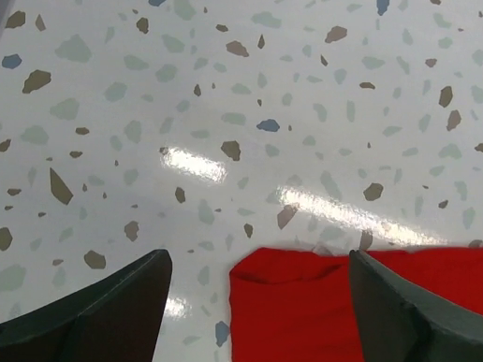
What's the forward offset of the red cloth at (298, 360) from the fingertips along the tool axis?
0.9 in ahead.
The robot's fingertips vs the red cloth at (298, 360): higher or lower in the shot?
The robot's fingertips are higher in the shot.
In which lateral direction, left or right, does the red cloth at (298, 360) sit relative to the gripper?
Right, that's it.
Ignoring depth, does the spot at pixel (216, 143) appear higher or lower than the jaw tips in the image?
The spot at pixel (216, 143) is higher in the image.
